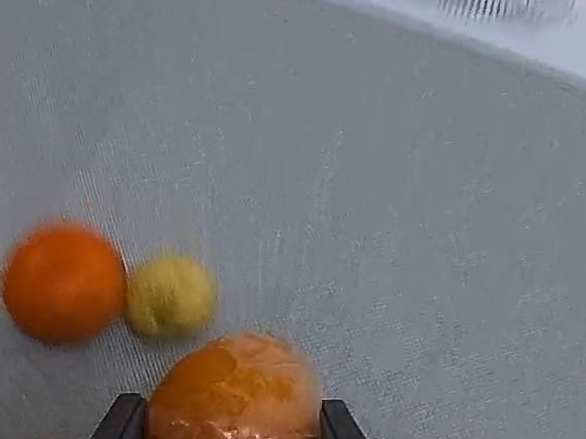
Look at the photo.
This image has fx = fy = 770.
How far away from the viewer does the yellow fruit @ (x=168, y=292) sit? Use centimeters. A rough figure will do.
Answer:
approximately 22 centimeters
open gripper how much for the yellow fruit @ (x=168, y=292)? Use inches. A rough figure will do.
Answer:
approximately 1 inch
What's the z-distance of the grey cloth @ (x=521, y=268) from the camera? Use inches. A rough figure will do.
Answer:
approximately 10 inches
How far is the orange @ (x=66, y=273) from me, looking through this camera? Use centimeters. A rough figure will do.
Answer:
approximately 21 centimeters
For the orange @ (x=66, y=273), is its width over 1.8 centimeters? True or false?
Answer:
true
